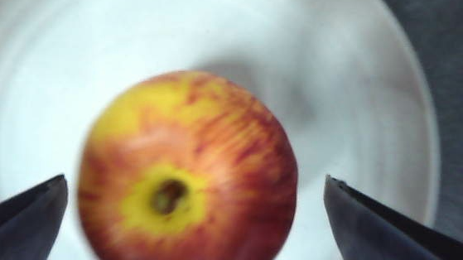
Would the gripper have to move left or right to meet the plate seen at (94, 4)? Left.
Please estimate how far the plate lies ahead of the gripper tips along its pointing axis. Measure in centimetres. 5.1 centimetres.
What's the z-distance of the apple from the camera, in centimetres? 10.2 centimetres.
